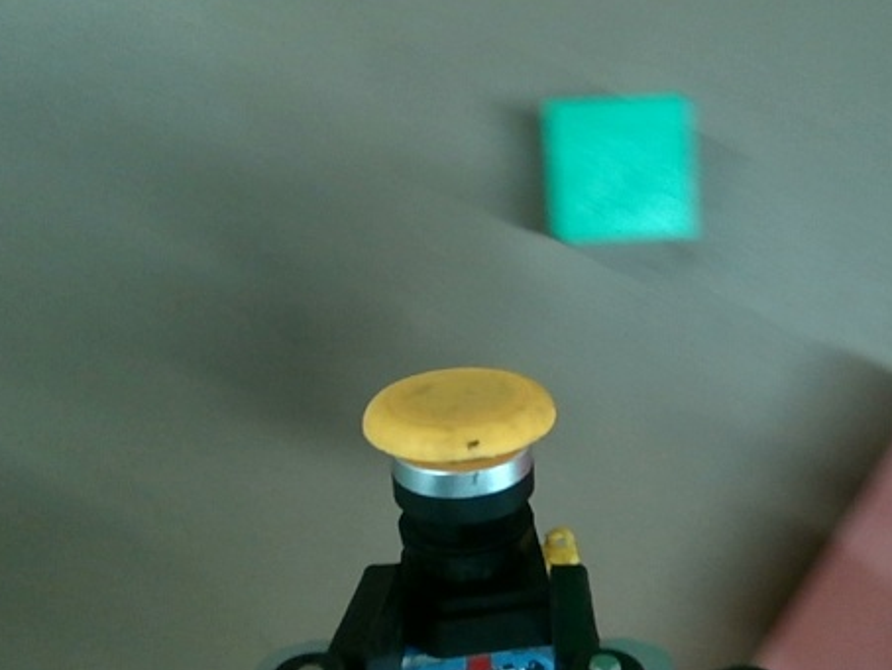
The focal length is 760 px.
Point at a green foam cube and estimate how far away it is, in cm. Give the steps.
Position in the image: (623, 177)
Endpoints: (544, 171), (695, 165)
Apparent span = sqrt((695 - 544)^2 + (171 - 165)^2) = 151 px
Physical span ≈ 5.2 cm
Distance = focal length * physical span / apparent span = 760 * 5.2 / 151 = 26.2 cm
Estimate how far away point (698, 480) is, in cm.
33.6
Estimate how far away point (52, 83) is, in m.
0.302
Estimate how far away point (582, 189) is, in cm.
26.4
